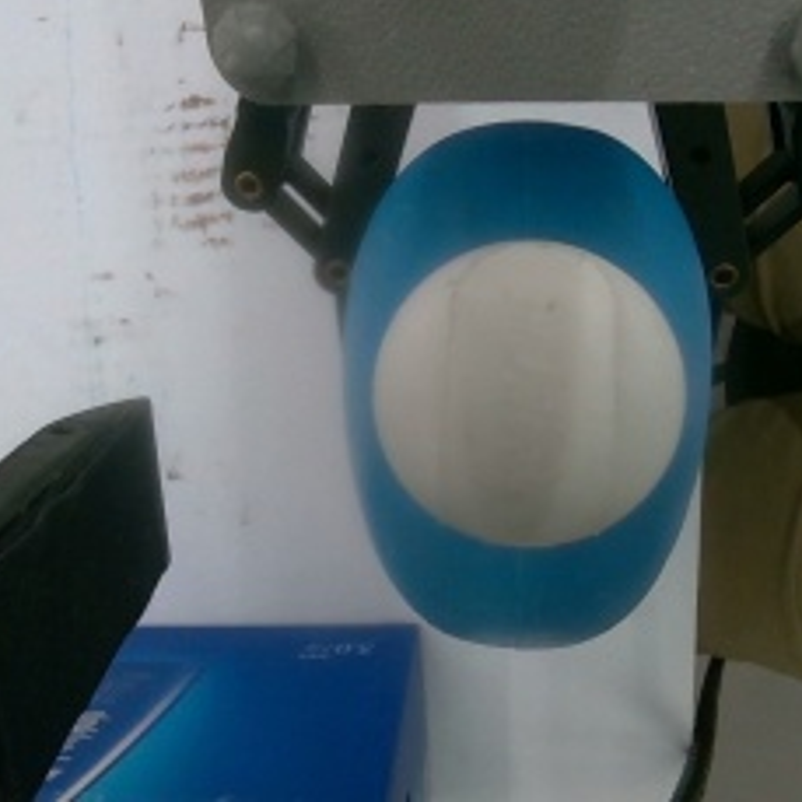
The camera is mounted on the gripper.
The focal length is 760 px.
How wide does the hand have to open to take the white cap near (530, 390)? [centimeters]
3.3 cm.

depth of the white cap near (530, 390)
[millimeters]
76 mm.

